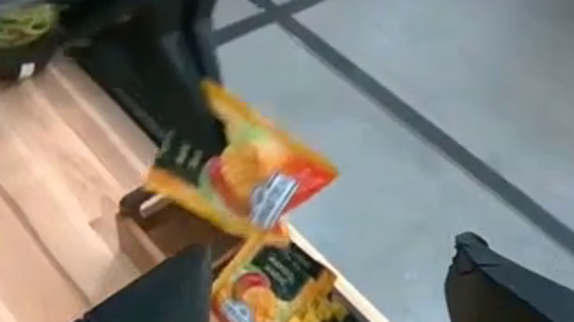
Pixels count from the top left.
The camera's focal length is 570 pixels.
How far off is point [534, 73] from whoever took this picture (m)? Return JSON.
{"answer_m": 2.14}

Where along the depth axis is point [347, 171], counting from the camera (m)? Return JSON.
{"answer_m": 1.69}

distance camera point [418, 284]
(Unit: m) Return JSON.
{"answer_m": 1.46}

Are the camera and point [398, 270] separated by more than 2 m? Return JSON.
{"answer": false}

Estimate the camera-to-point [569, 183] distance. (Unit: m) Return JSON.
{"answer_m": 1.79}

